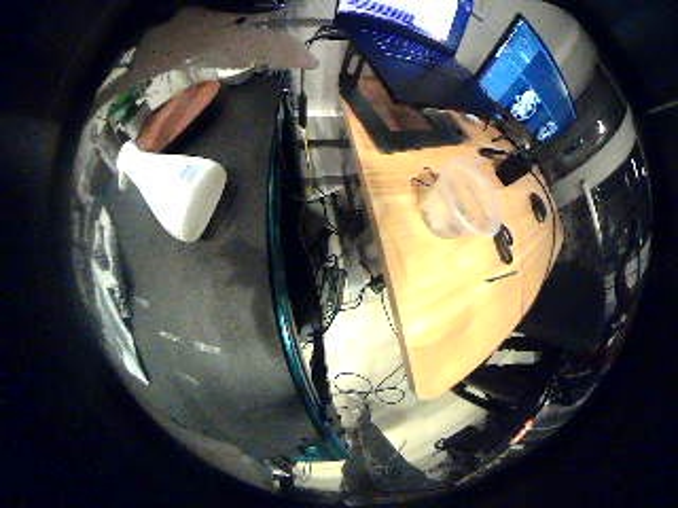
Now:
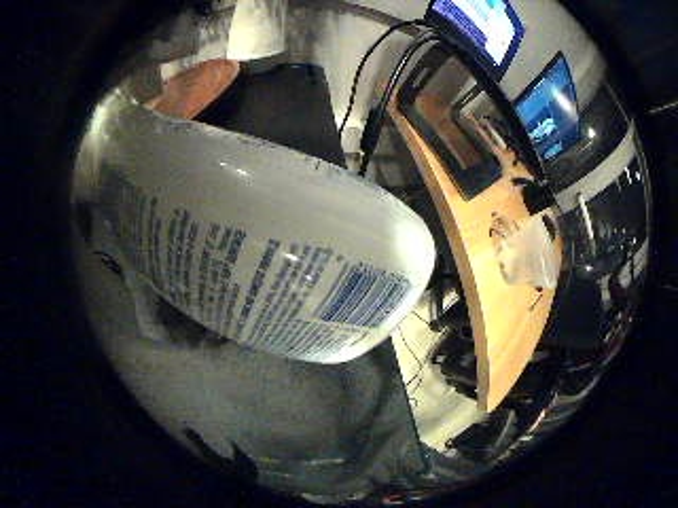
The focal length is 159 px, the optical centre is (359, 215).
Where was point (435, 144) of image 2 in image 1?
[364, 113]
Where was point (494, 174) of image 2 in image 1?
[445, 140]
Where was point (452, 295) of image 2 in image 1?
hidden
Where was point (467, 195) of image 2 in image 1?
[387, 149]
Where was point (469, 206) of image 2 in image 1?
[387, 158]
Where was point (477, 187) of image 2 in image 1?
[405, 145]
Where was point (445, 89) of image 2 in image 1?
hidden
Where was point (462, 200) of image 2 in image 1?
[379, 153]
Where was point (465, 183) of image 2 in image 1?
[388, 140]
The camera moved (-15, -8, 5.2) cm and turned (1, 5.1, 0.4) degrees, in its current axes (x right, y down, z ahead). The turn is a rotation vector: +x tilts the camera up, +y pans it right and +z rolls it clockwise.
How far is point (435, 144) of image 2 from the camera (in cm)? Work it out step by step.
Match in image 1: (364, 113)
Lens distortion: too large to triangulate
Depth ≈ 24.1 cm
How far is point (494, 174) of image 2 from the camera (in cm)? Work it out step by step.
Match in image 1: (445, 140)
Lens distortion: too large to triangulate
Depth ≈ 30.6 cm
